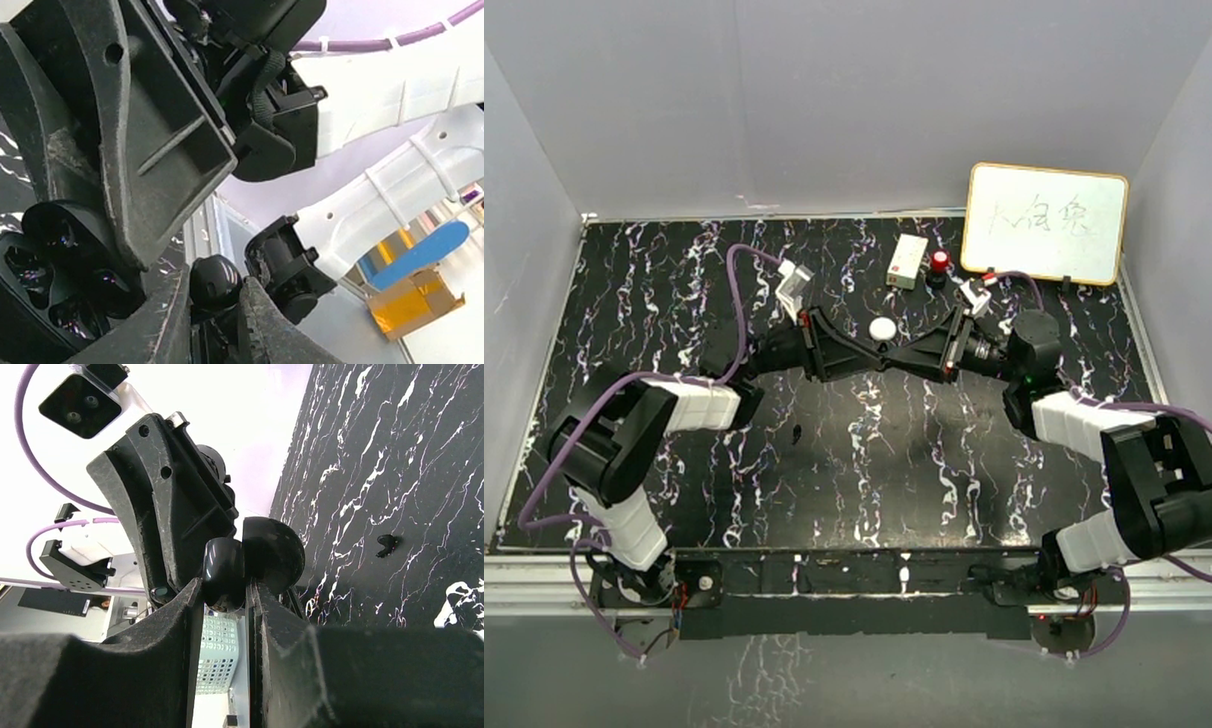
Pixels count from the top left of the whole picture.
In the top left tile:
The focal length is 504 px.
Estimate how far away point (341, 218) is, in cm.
47.1
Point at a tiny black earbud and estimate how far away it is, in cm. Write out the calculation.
Location: (214, 281)
Opposite edges: (215, 255), (215, 312)
Apparent size = 312 - 255 = 57 px
Real size ≈ 1.6 cm
Depth = focal length · real size / apparent size = 504 · 1.6 / 57 = 14.1 cm
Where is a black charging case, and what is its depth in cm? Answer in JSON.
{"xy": [31, 300], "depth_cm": 14.0}
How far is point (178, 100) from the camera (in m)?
0.204
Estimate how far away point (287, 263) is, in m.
0.477
